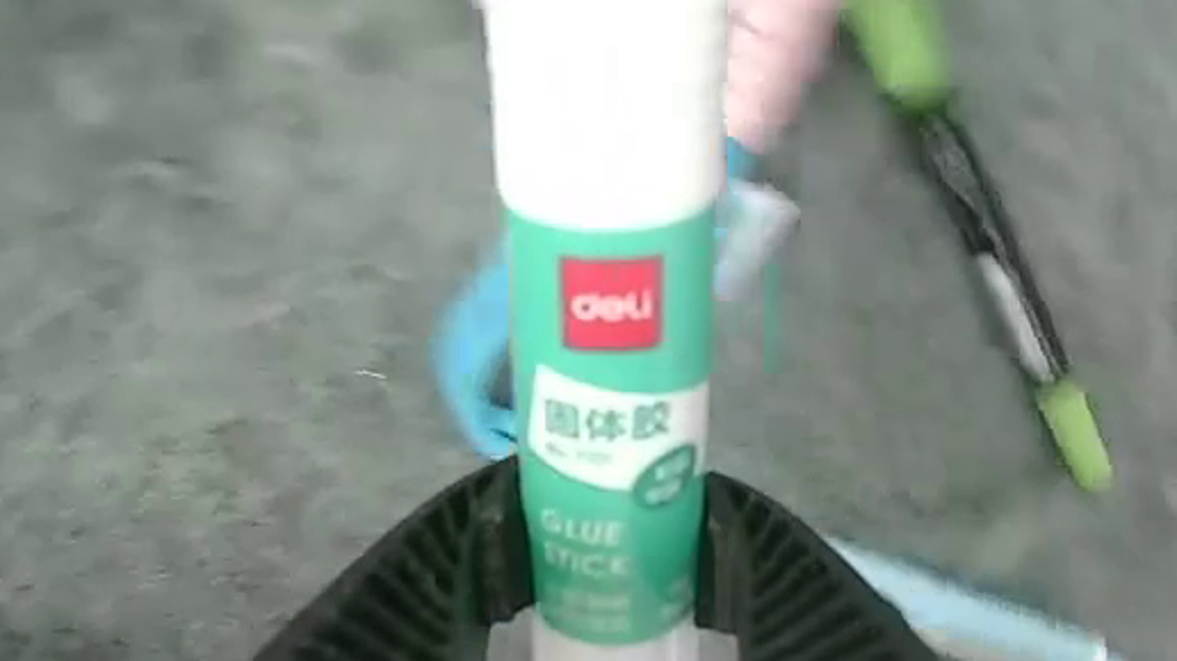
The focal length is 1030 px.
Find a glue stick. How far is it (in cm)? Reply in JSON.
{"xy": [605, 7], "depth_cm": 8.7}
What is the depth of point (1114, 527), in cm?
25.4
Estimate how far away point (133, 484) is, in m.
0.220
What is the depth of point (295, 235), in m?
0.214
